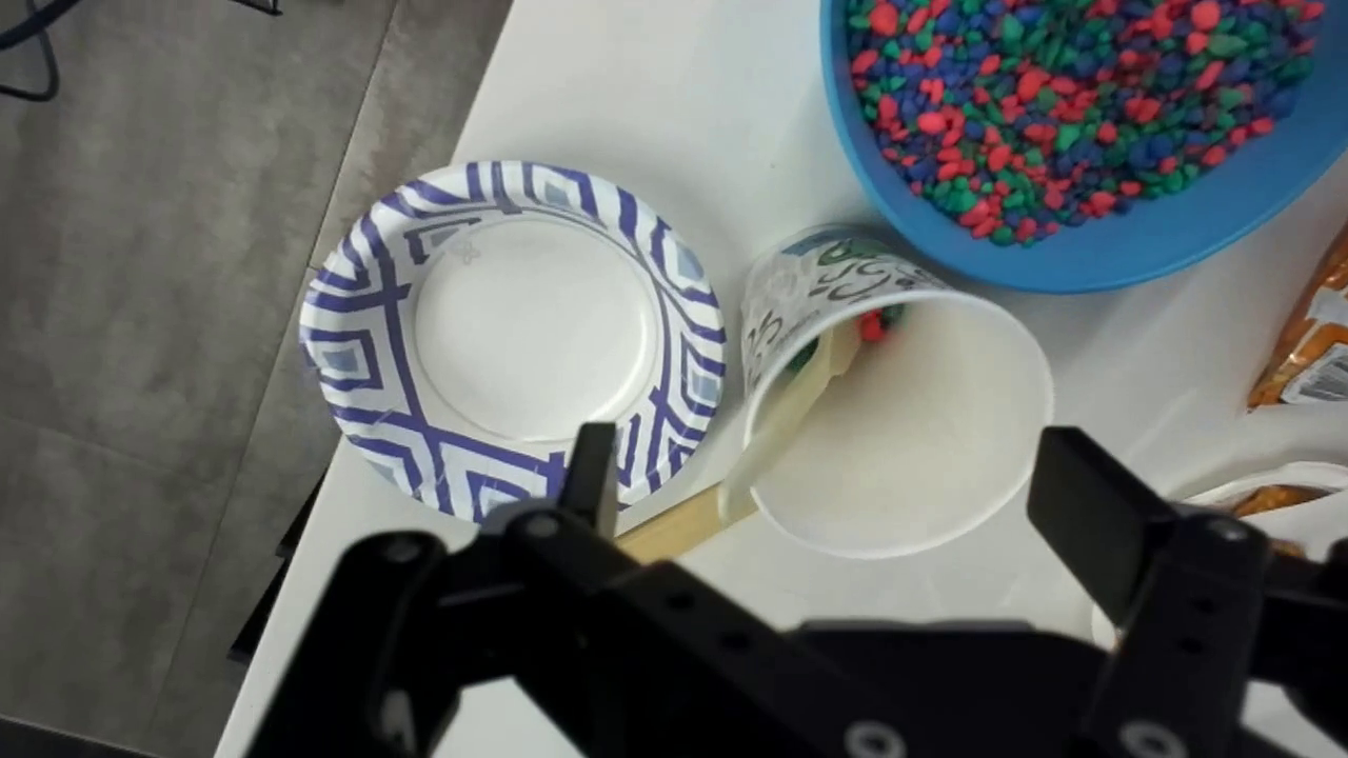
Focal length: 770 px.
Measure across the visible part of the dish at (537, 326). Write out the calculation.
True size ~ 15.0 cm
Opposite edges: (309, 360), (720, 314)
Apparent size = sqrt((720 - 309)**2 + (360 - 314)**2) = 414 px
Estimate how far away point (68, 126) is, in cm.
110.8
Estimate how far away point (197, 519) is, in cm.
138.8
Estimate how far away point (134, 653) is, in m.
1.520
